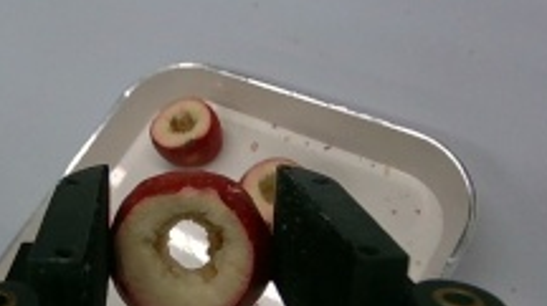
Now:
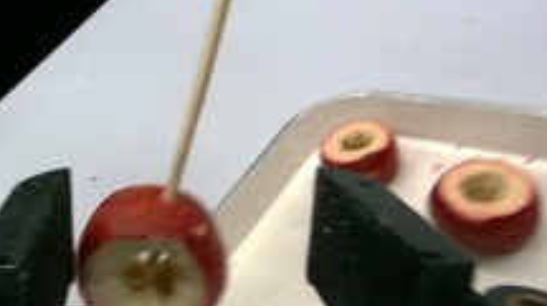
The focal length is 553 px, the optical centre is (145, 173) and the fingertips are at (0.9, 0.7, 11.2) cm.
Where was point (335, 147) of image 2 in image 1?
[164, 128]
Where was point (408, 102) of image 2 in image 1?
[236, 80]
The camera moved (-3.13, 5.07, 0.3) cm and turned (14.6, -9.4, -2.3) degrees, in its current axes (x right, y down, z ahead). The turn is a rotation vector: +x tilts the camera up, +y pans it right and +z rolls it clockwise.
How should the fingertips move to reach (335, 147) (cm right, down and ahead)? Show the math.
Same point in image 1: (164, 128)
Lens distortion: small
Without the rotation = (164, 128) rotated by (-14.6, 9.4, 2.3) degrees = (256, 274)
Disparity in y = 274 - 147 = 127 px
Pixels from centre = 274 - 173 = 101 px
Depth = (focal length · move down - pixels from centre · move ahead) / disparity = (553 · 5.07 - 101 · 0.3) / 127 = (2803.71 - 30.3) / 127 = 2773.41 / 127 = 21.8 cm
Right of the camera = (x - centre x) · depth / focal length = (335 - 145) · 21.8 / 553 = 7.5 cm
Down from the camera = (y - centre y) · depth / focal length = (147 - 173) · 21.8 / 553 = -1.0 cm
Offset = (right, down, depth) - fingertips = (7.5, -1.0, 21.8) - (0.9, 0.7, 11.2) = (6.6, -1.7, 10.6) cm
Between the fingers? no
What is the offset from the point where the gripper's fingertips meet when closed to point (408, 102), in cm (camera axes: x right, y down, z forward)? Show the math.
Same point in image 1: (236, 80)
Lens distortion: small
Without the rotation = (236, 80) rotated by (-14.6, 9.4, 2.3) degrees = (333, 227)
Disparity in y = 227 - 102 = 125 px
Pixels from centre = 227 - 173 = 54 px
Depth = (focal length · move down - pixels from centre · move ahead) / disparity = (553 · 5.07 - 54 · 0.3) / 125 = (2803.71 - 16.2) / 125 = 2787.51 / 125 = 22.3 cm
Right of the camera = (x - centre x) · depth / focal length = (408 - 145) · 22.3 / 553 = 10.6 cm
Down from the camera = (y - centre y) · depth / focal length = (102 - 173) · 22.3 / 553 = -2.9 cm
Offset = (right, down, depth) - fingertips = (10.6, -2.9, 22.3) - (0.9, 0.7, 11.2) = (9.7, -3.6, 11.1) cm
Between the fingers? no
